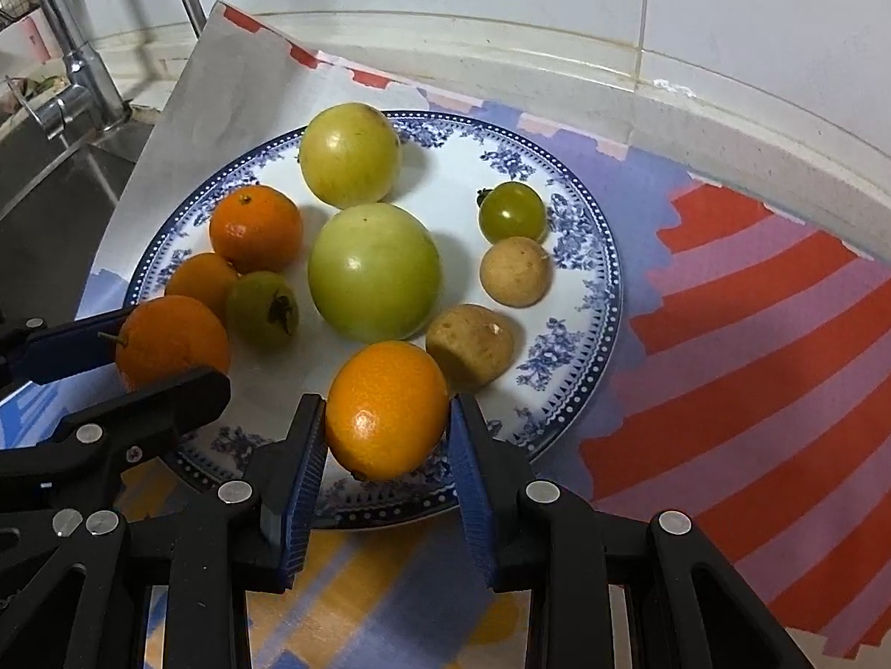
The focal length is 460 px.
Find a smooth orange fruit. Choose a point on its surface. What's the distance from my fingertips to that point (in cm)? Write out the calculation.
Where the fingertips would meet: pixel (390, 409), depth ≈ 12.9 cm
Smooth orange fruit: pixel (385, 411), depth ≈ 10.5 cm
Forward = object depth - fingertip depth = 10.5 - 12.9 = -2.4 cm
Right of the fingertips ≈ -0.1 cm
Down from the fingertips ≈ -0.6 cm
Total distance = √(forward² + right² + down²) = √((-2.4)² + (-0.1)² + (-0.6)²) = 2.5 cm
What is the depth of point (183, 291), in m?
0.169
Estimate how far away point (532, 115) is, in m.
0.233
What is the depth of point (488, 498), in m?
0.077
